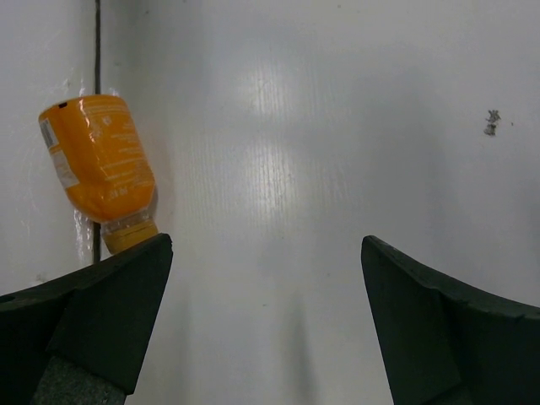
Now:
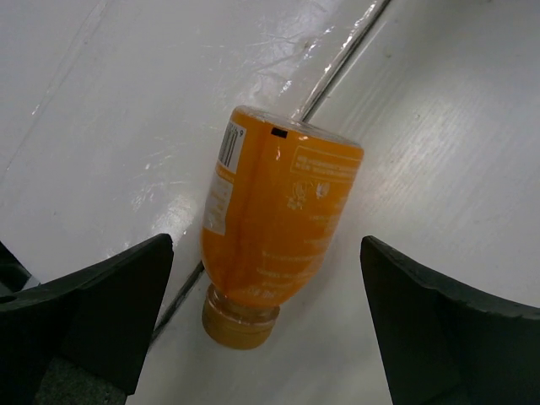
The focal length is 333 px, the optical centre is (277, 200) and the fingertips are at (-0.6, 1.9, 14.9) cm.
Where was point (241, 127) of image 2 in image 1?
[45, 119]
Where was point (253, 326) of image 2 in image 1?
[137, 224]
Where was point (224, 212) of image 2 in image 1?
[69, 168]
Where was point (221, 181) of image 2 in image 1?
[56, 155]
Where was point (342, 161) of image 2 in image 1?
[105, 102]
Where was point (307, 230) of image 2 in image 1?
[115, 144]
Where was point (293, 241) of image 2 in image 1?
[111, 153]
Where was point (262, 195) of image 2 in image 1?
[78, 139]
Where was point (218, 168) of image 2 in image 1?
[49, 151]
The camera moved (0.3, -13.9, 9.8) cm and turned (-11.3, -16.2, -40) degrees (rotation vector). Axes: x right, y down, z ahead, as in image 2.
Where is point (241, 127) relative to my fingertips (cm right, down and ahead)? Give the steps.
Match in image 1: (45, 119)
Lens distortion: small
Corrected for the turn = (45, 119) rotated by (11.3, 16.2, 40) degrees = (263, -39)
Parallax in y = -39 - 127 = -166 px
Pixels from centre = -39 - 200 = -239 px
Depth = (focal length * move down - pixels from centre * move ahead) / parallax = (333 * (-13.9) - (-239) * 9.8) / (-166) = (-4628.7 - (-2342.2)) / (-166) = -2286.5 / (-166) = 13.8 cm
Right of the camera = (x - centre x) * depth / focal length = (241 - 277) * 13.8 / 333 = -1.5 cm
Down from the camera = (y - centre y) * depth / focal length = (127 - 200) * 13.8 / 333 = -3.0 cm
From the fingertips = (right, down, depth) - fingertips = (-1.5, -3.0, 13.8) - (-0.6, 1.9, 14.9) = (-0.9, -4.9, -1.1) cm
Would the fingertips close on that exact spot? no
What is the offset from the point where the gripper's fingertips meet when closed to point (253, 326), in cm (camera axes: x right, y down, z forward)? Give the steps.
Match in image 1: (137, 224)
Lens distortion: small
Corrected for the turn = (137, 224) rotated by (11.3, 16.2, 40) degrees = (267, 102)
Parallax in y = 102 - 326 = -224 px
Pixels from centre = 102 - 200 = -98 px
Depth = (focal length * move down - pixels from centre * move ahead) / parallax = (333 * (-13.9) - (-98) * 9.8) / (-224) = (-4628.7 - (-960.4)) / (-224) = -3668.3 / (-224) = 16.4 cm
Right of the camera = (x - centre x) * depth / focal length = (253 - 277) * 16.4 / 333 = -1.2 cm
Down from the camera = (y - centre y) * depth / focal length = (326 - 200) * 16.4 / 333 = 6.2 cm
From the fingertips = (right, down, depth) - fingertips = (-1.2, 6.2, 16.4) - (-0.6, 1.9, 14.9) = (-0.6, 4.3, 1.5) cm
Would the fingertips close on that exact spot? no
